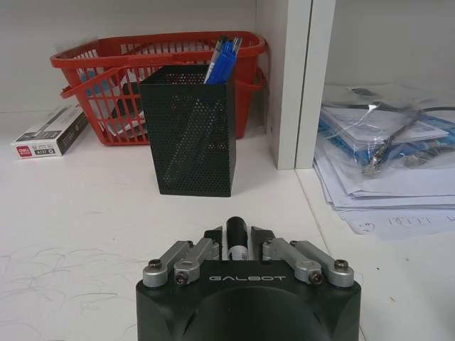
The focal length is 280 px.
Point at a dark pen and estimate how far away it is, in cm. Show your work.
Location: (236, 238)
Edges: (226, 239), (248, 238)
Apparent size = sqrt((248 - 226)^2 + (239 - 238)^2) = 22 px
Actual size: about 1.6 cm
Depth = focal length * actual size / apparent size = 280 * 1.6 / 22 = 20.4 cm
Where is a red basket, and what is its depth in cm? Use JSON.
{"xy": [93, 67], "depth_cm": 29.6}
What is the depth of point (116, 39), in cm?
43.4
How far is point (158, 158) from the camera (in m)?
0.256
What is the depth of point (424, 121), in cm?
31.9
